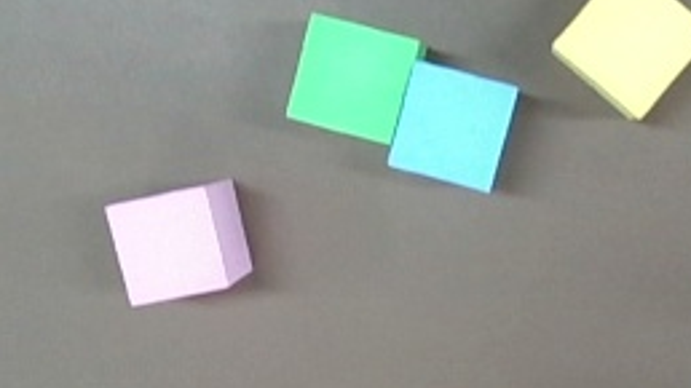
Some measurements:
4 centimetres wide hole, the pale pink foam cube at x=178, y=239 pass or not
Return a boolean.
false
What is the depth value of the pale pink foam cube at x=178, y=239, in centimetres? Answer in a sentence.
The distance from the camera to the pale pink foam cube at x=178, y=239 is 59.6 centimetres.
